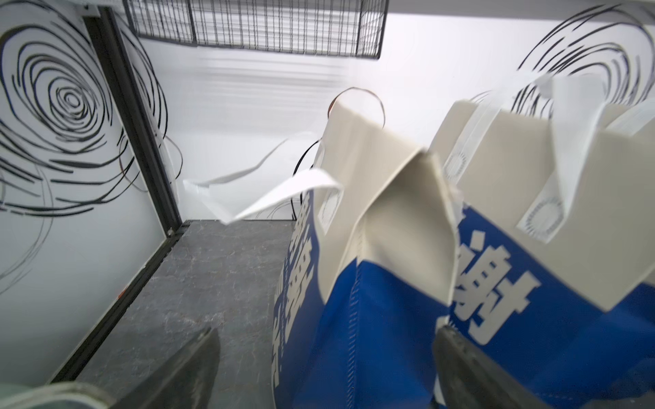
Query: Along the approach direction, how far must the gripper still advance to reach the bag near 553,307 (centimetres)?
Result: 3.8 cm
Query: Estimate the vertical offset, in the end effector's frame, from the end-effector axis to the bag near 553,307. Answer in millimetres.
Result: down: 28 mm
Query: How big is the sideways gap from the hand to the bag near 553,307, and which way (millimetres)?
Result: right: 142 mm
